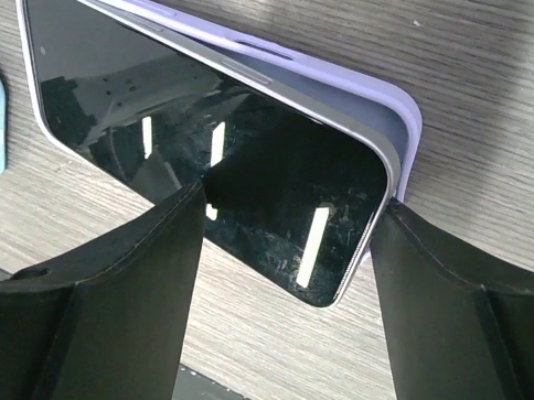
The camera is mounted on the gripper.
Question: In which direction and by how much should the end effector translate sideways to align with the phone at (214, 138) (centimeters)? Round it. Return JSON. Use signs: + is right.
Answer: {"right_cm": -2}

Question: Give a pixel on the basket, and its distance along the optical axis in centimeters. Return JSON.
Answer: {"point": null, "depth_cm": null}

